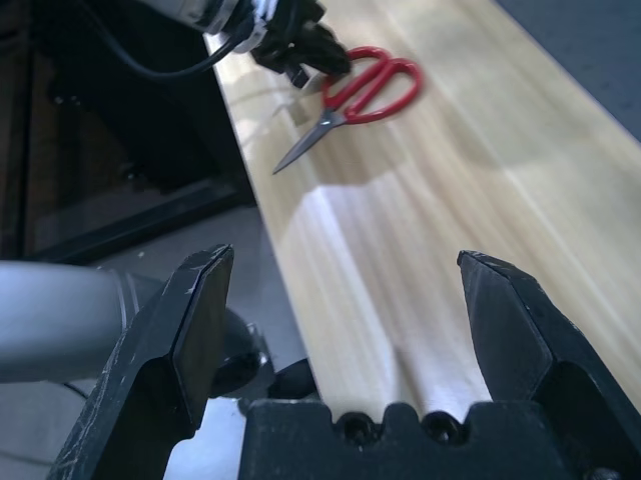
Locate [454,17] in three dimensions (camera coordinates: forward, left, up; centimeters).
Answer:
(39.1, -14.0, 22.2)

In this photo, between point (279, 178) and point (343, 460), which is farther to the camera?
point (279, 178)

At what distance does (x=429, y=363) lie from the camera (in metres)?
0.248

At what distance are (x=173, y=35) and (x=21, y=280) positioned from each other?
45.8 centimetres

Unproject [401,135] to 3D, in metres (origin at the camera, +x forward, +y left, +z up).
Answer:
(0.333, -0.074, 0.088)

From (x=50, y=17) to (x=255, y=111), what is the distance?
497mm

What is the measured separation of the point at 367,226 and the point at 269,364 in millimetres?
349

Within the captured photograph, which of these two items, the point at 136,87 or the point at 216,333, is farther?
the point at 136,87

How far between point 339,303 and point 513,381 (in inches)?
7.35

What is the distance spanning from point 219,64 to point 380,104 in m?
0.179

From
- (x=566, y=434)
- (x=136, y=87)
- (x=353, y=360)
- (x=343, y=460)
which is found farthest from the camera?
(x=136, y=87)

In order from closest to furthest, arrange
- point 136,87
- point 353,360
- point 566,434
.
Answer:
point 566,434 → point 353,360 → point 136,87

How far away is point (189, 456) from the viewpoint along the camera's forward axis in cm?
80.4

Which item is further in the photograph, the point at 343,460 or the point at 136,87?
the point at 136,87

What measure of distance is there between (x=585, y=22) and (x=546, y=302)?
321 millimetres

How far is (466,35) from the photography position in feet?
1.236

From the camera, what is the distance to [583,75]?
1.059 ft

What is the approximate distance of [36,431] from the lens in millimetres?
903

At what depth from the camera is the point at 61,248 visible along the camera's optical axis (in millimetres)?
994

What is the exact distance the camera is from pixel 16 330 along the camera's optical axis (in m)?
0.289

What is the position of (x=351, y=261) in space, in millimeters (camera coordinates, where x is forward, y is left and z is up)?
(288, -27, -16)

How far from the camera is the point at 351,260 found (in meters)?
0.288

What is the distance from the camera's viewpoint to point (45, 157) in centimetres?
126.5
